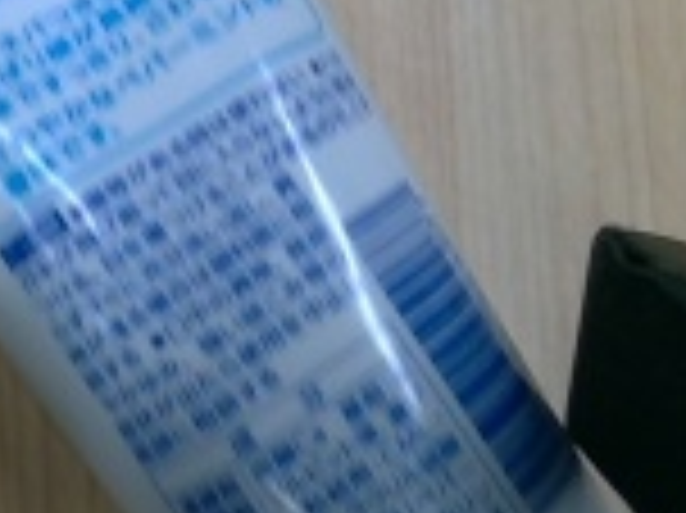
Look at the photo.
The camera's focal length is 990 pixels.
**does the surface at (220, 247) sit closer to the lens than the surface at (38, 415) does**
yep

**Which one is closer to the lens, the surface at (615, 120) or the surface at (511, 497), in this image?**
the surface at (511, 497)

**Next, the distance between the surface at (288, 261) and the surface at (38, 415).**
approx. 1.6 in

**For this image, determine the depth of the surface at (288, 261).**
approx. 3.7 in

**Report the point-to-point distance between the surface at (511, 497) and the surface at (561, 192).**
approx. 1.8 in

